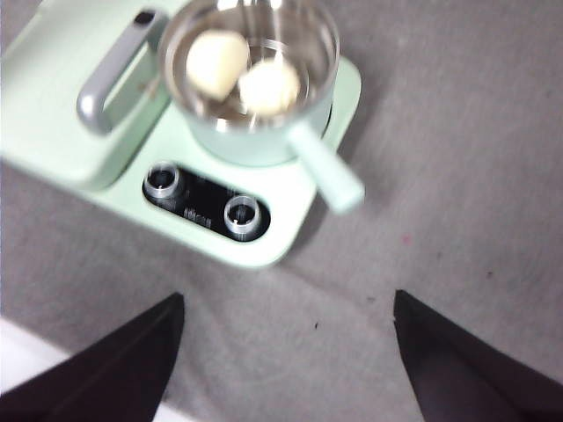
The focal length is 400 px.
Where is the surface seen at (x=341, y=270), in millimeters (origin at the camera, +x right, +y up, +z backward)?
(56, -64, -416)

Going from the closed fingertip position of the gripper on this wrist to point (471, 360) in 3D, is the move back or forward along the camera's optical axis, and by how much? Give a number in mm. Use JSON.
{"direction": "back", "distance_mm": 43}

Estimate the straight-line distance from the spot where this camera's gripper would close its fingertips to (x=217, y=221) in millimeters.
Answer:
266

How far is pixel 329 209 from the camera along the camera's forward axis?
441mm

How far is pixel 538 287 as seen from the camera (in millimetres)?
403

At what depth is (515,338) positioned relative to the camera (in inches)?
15.22

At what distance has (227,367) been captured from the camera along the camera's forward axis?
38.6 centimetres

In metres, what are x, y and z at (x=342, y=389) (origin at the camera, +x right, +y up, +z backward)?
(0.051, -0.169, -0.375)

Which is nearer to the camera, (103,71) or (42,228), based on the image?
(103,71)

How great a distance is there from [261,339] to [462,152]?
0.306 m

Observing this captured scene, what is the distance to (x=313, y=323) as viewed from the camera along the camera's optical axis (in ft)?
1.306

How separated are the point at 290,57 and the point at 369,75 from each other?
0.160 m

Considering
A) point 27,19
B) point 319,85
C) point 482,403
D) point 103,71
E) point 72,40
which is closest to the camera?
point 482,403

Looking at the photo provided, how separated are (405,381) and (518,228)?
0.202 metres

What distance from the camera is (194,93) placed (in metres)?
0.357

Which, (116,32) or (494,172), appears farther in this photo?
(494,172)

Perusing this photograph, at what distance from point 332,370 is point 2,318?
340mm

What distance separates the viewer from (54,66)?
1.334 ft

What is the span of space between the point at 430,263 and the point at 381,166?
0.121m

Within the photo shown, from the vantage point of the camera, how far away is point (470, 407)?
3.15 inches

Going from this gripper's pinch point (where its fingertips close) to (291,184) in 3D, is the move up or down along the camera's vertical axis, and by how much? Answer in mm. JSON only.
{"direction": "up", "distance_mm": 55}

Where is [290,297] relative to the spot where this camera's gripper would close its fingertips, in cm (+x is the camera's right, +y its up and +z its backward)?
(0.1, -6.1, -28.4)

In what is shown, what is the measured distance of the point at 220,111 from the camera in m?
0.348

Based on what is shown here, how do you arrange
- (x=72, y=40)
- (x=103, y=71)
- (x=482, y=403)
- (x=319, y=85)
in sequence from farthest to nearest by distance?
(x=72, y=40), (x=103, y=71), (x=319, y=85), (x=482, y=403)

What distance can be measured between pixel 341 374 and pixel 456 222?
201 mm

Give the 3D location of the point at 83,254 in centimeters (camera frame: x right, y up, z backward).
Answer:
(-22.1, -4.8, -42.9)
